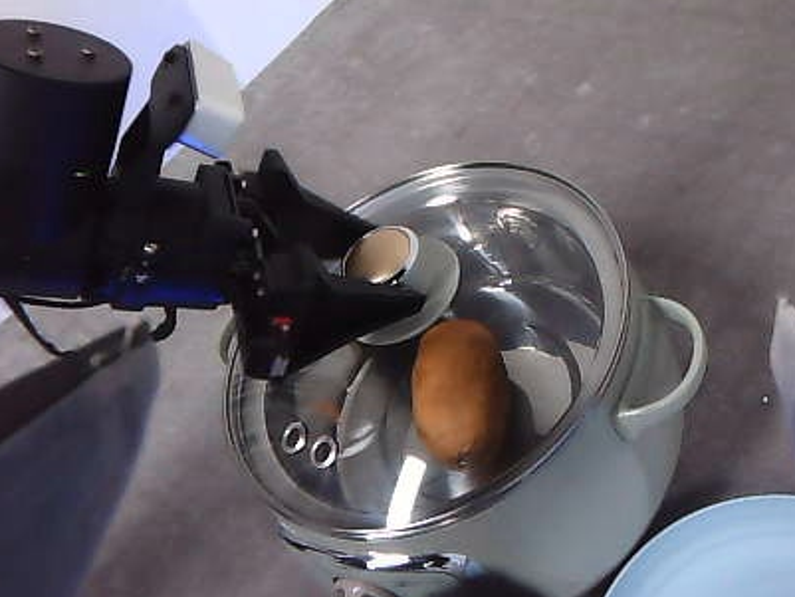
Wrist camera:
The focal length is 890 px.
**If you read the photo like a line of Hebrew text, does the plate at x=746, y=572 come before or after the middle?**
Before.

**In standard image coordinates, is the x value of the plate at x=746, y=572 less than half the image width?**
No.

